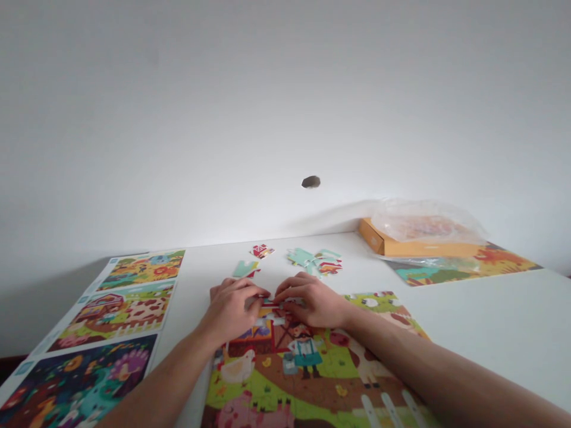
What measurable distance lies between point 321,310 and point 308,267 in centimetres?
14.5

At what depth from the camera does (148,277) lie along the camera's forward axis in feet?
1.305

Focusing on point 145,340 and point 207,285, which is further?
point 207,285

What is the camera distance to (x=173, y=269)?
41.6cm

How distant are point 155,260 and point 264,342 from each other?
0.349 metres

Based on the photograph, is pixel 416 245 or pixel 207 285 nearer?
pixel 207 285

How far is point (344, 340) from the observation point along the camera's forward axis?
0.280 meters

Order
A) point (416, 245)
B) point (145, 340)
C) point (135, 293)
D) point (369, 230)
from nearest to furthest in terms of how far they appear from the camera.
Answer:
point (145, 340) < point (135, 293) < point (416, 245) < point (369, 230)

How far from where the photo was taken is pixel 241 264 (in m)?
0.433

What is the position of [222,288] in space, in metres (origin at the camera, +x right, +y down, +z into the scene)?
(-0.113, 0.175, 0.329)

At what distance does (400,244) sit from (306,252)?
21.5 cm

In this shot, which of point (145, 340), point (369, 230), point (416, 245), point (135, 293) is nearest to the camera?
point (145, 340)

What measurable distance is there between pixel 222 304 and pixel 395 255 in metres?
0.382

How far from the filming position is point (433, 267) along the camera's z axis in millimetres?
403

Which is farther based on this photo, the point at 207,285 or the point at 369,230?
the point at 369,230

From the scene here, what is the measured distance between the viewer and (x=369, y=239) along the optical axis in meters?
0.490

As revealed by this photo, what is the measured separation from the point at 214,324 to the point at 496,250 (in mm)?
647

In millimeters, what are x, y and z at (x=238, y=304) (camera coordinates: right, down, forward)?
(-72, 182, 284)

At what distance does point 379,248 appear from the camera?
0.443 m

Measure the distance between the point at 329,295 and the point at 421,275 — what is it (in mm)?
233

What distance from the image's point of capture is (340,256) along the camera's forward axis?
45.2cm

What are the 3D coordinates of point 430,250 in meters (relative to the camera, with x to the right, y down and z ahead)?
(0.329, 0.109, 0.435)

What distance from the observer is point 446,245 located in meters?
0.440
